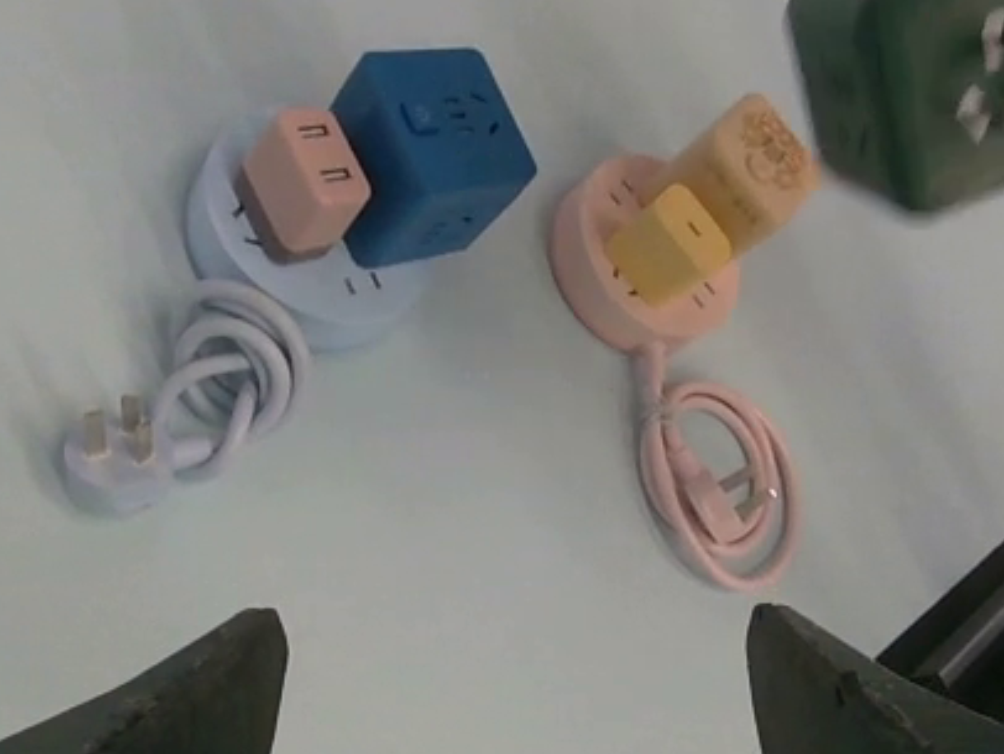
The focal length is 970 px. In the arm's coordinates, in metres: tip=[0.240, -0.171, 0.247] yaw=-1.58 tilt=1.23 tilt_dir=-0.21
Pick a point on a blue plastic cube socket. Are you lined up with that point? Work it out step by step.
Blue plastic cube socket: at (429, 124)
Going straight down, the gripper lands at: (193, 722)
Offset right in the picture: about 0.048 m
Offset up in the picture: about 0.213 m
Picture right, in the arm's axes = (cos(yaw), sin(yaw)) = (cos(-1.58), sin(-1.58)) = (-0.009, -1.000)
Picture up, in the arm's axes = (-sin(yaw), cos(yaw)) = (1.000, -0.009)
Move = offset right * picture right + offset up * picture up = 0.048 * (-0.009, -1.000) + 0.213 * (1.000, -0.009) = (0.213, -0.050) m
Target = tip + move = (0.240, -0.171) + (0.213, -0.050) = (0.453, -0.221) m
Distance to move = sqrt(0.213^2 + (-0.050)^2) = 0.219 m
Lined up (within 0.02 m)? 0.219 >= 0.02, so no
